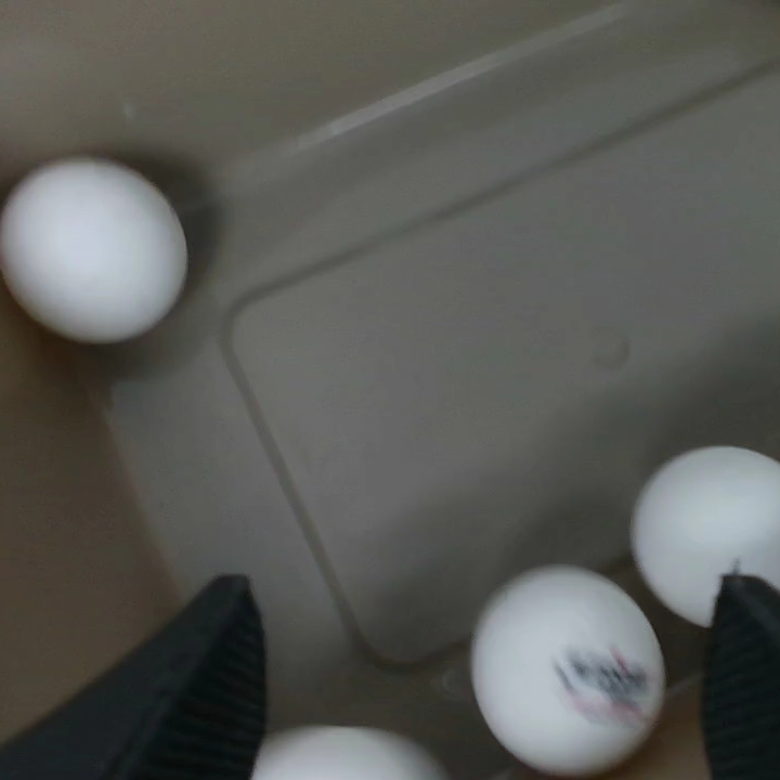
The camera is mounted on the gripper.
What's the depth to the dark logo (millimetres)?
approx. 188 mm

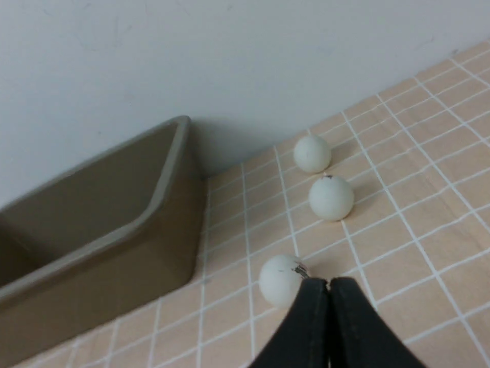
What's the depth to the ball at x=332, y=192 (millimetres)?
approx. 391 mm

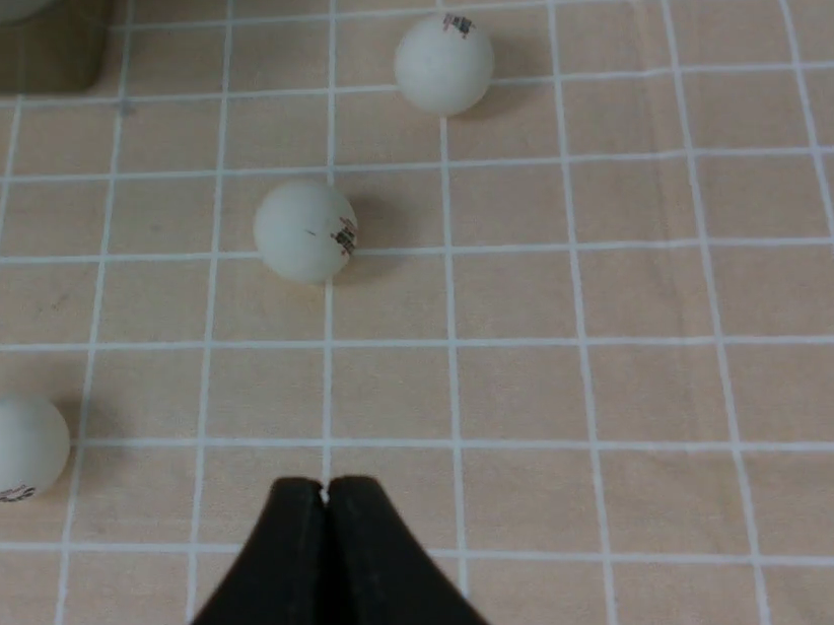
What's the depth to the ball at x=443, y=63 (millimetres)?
approx. 357 mm

